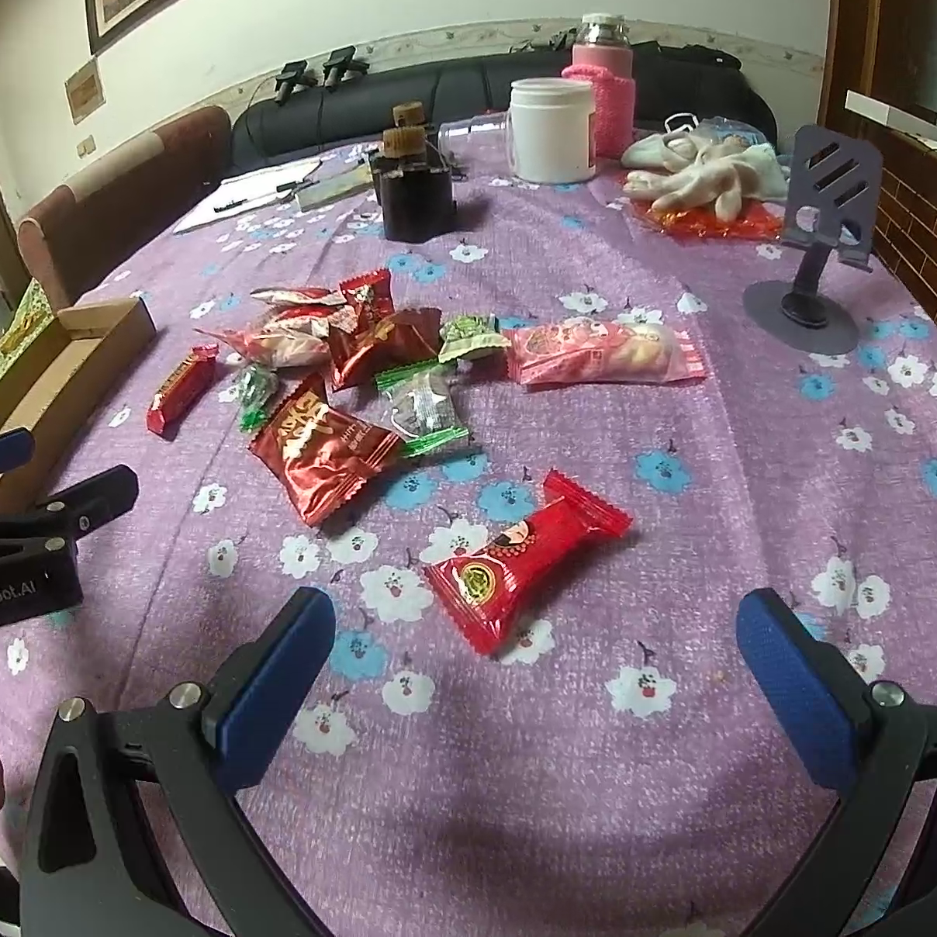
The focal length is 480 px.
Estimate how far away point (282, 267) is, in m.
0.333
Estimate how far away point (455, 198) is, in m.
0.378
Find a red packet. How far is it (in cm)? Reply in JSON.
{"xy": [482, 588], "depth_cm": 15.0}
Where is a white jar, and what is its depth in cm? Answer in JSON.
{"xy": [550, 126], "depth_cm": 37.6}
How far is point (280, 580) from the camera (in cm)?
16.4
